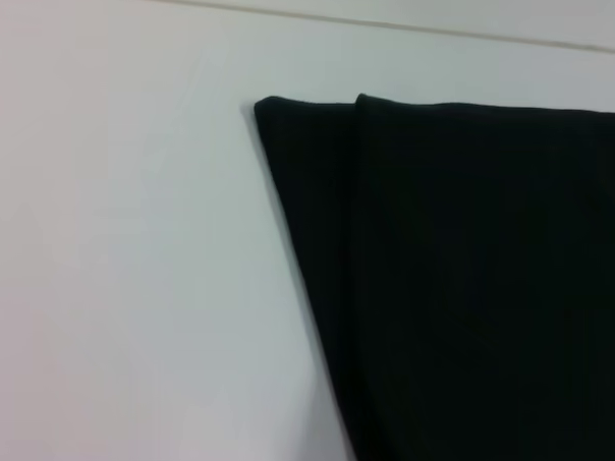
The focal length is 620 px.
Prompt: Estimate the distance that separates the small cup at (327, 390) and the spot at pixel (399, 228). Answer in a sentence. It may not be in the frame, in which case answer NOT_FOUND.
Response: NOT_FOUND

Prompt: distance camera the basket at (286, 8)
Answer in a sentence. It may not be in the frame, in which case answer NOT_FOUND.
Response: NOT_FOUND

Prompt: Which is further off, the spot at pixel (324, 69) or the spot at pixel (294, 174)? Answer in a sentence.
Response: Of the spot at pixel (324, 69) and the spot at pixel (294, 174), the one with the larger depth is the spot at pixel (324, 69).

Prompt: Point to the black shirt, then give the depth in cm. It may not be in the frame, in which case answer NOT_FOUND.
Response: (466, 290), 25.8cm

